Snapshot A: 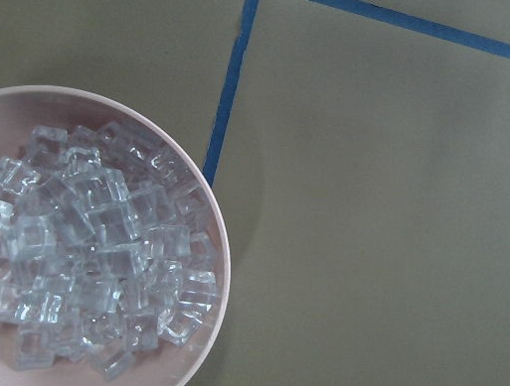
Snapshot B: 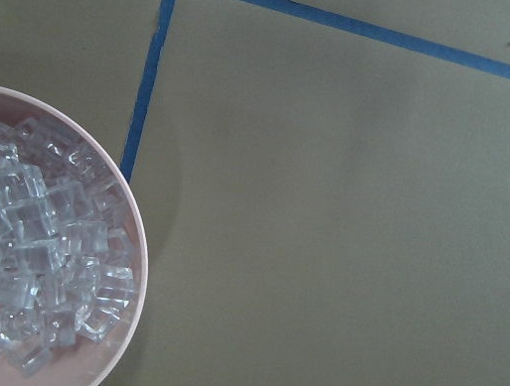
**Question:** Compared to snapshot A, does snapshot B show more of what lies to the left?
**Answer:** no

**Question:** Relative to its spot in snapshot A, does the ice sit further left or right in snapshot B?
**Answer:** left

